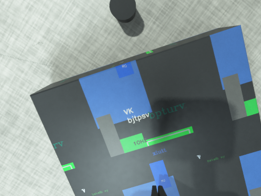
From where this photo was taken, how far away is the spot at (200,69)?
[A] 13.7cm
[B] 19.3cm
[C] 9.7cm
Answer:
[A] 13.7cm
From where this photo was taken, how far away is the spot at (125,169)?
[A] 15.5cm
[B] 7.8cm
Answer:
[A] 15.5cm
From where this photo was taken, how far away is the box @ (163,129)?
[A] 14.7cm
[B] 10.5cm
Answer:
[A] 14.7cm
